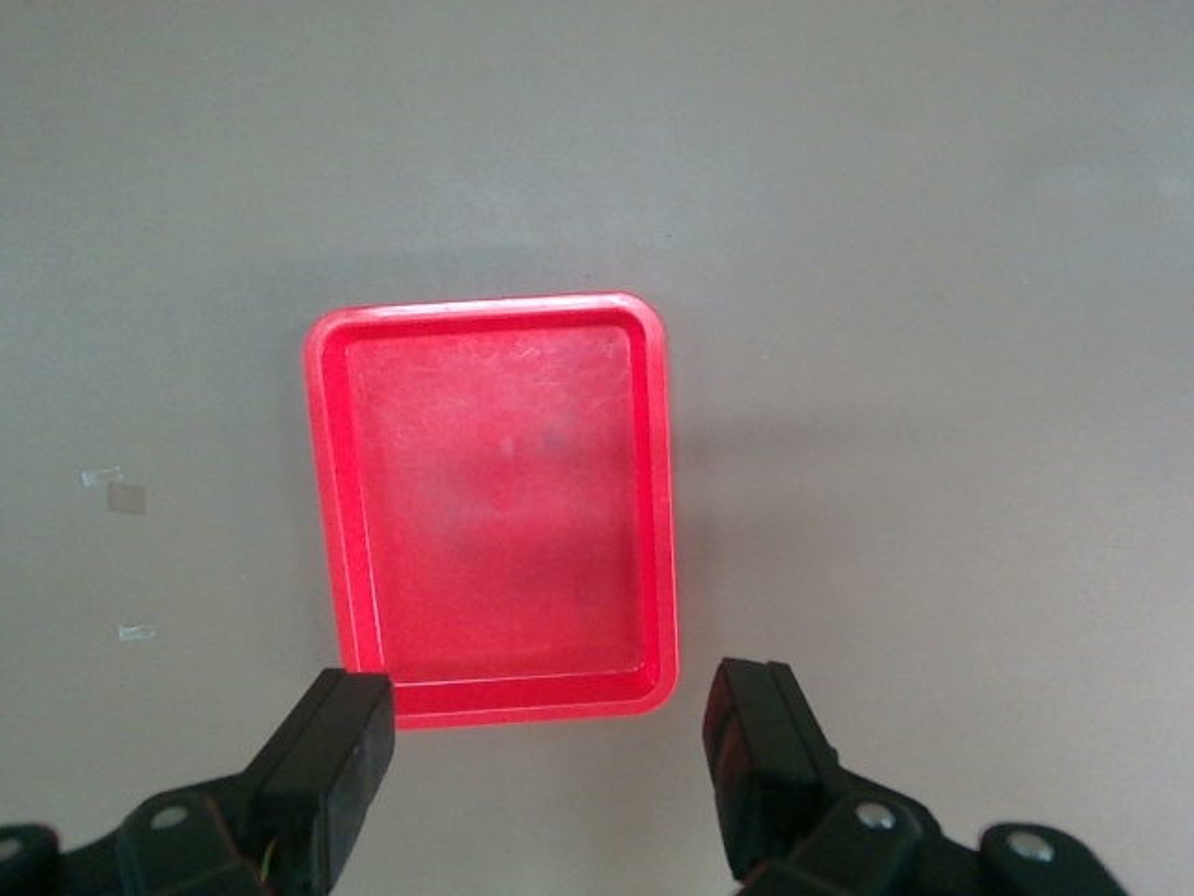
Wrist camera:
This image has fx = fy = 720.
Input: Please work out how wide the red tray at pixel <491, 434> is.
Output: 26.3 centimetres
